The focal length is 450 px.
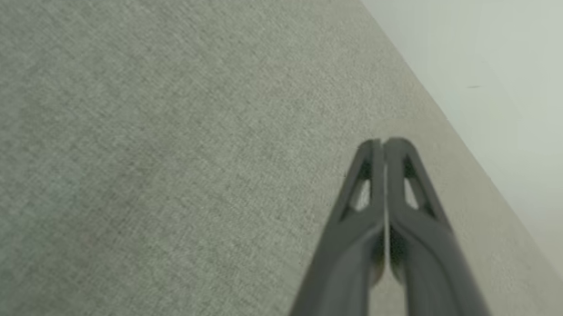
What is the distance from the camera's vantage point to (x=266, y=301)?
184mm

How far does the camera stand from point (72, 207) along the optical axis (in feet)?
0.489

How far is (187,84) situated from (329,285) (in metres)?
0.138

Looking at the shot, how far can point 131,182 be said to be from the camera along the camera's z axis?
0.531ft

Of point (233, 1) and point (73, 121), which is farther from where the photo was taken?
point (233, 1)

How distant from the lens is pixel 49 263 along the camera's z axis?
0.468 ft

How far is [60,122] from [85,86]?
0.049 feet

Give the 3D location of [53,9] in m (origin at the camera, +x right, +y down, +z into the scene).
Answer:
(-0.076, -0.050, 0.160)

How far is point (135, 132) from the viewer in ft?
0.549

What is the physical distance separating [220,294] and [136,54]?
0.092 m

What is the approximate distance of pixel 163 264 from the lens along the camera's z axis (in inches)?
6.39

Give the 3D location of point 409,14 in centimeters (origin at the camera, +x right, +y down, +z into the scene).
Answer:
(17.4, -19.7, 58.4)

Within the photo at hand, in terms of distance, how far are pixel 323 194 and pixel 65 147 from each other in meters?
0.114

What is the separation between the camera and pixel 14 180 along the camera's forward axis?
14.1cm

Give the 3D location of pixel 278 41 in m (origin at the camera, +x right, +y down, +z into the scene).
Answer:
(-0.002, -0.063, 0.242)

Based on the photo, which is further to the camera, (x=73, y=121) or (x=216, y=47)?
(x=216, y=47)

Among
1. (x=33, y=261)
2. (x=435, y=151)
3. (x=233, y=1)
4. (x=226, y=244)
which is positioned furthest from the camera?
(x=435, y=151)

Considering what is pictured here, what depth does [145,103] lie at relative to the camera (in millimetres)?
173

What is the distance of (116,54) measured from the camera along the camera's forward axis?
0.171 m

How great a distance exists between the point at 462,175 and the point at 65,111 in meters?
0.311

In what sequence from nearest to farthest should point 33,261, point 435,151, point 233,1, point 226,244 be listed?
1. point 33,261
2. point 226,244
3. point 233,1
4. point 435,151

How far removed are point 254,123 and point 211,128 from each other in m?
0.023

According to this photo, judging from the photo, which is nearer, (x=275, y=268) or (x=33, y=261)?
(x=33, y=261)
